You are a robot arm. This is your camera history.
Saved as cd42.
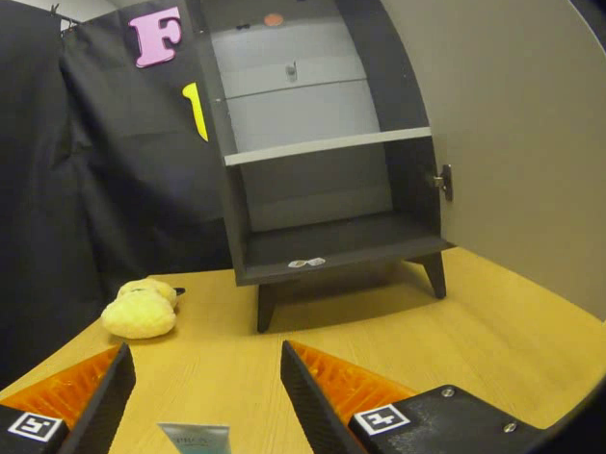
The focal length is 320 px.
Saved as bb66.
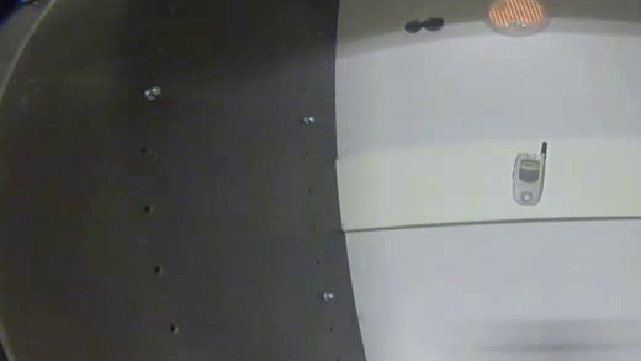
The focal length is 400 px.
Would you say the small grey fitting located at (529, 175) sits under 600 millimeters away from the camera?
yes

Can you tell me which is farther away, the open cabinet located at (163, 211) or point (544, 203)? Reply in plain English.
Point (544, 203) is the more distant one.

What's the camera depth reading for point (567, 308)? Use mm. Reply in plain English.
It's roughly 264 millimeters from the lens.

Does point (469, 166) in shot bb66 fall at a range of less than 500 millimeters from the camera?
yes

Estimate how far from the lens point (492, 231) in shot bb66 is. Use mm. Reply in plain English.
It's 302 millimeters away.

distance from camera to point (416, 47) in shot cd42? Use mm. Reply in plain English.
Its depth is about 396 millimeters.

